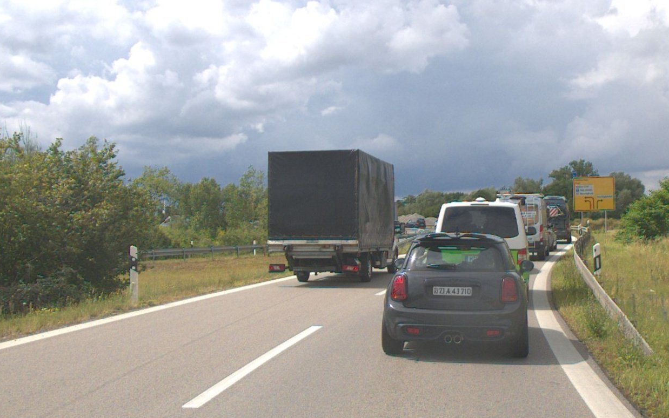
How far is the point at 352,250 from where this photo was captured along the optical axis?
20933 mm

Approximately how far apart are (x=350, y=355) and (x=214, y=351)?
1693mm

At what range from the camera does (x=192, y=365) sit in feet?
31.6

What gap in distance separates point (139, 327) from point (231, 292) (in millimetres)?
6543

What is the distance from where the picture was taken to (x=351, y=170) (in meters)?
21.1

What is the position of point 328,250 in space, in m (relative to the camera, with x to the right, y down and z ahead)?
(-0.13, 0.96, 21.07)

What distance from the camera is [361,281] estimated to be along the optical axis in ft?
74.7

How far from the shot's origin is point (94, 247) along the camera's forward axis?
26347mm

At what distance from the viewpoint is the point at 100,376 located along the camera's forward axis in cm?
905

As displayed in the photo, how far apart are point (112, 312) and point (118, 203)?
12.0 m

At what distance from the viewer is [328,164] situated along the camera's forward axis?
2114cm

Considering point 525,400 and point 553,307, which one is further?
point 553,307

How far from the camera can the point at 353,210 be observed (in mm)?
20886

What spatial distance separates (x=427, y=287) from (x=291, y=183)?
463 inches

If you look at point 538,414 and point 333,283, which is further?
point 333,283

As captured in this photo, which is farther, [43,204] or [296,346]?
[43,204]

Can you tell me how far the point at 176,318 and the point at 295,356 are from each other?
4.99 metres

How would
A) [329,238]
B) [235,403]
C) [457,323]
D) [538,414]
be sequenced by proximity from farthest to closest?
[329,238], [457,323], [235,403], [538,414]

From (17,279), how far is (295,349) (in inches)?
557

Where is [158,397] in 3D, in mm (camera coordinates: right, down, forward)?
(-1572, 1610, 7914)

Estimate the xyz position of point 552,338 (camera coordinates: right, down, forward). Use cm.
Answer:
(298, 169, 1175)

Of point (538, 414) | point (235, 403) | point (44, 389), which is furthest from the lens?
point (44, 389)

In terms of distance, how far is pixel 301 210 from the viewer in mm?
21255
